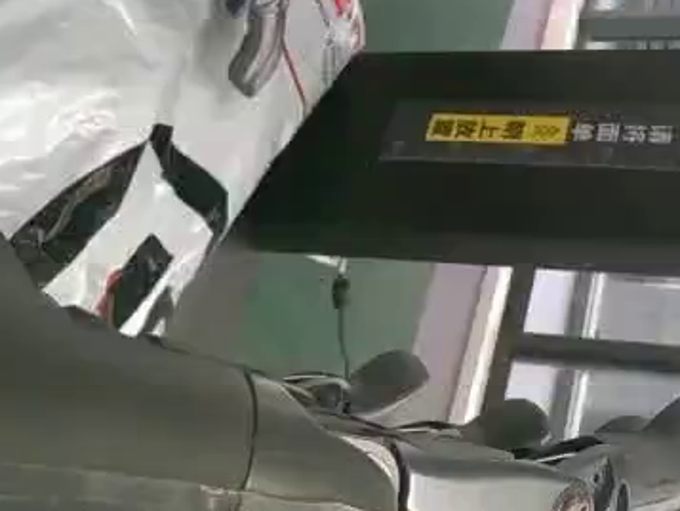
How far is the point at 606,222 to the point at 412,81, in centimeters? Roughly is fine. 17 centimeters
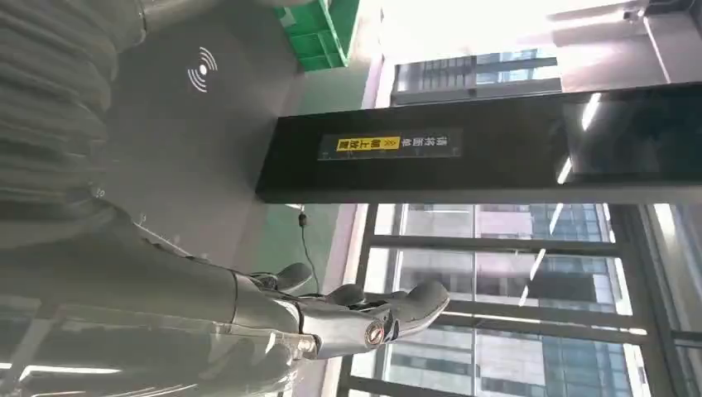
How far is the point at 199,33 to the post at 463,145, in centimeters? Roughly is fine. 33 centimeters
